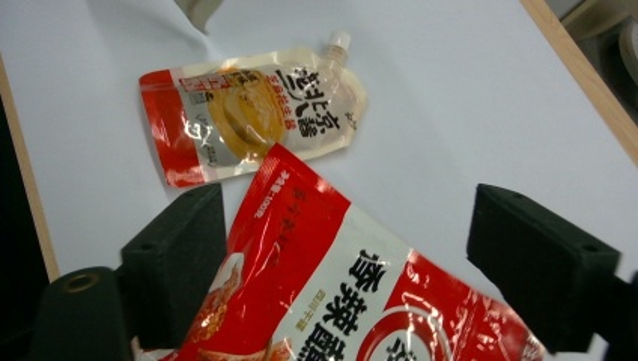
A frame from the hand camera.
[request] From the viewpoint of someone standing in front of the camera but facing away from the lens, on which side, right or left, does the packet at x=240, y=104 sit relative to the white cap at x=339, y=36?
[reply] Left.
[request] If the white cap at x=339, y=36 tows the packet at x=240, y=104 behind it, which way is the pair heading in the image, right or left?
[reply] Right.
